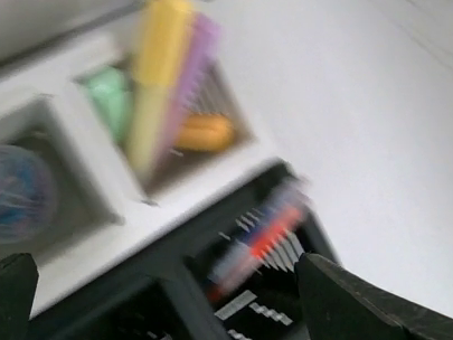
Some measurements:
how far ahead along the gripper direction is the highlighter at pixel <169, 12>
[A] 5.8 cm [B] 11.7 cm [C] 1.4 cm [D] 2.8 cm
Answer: [B]
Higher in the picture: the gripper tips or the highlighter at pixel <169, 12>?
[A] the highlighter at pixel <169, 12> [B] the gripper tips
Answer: [A]
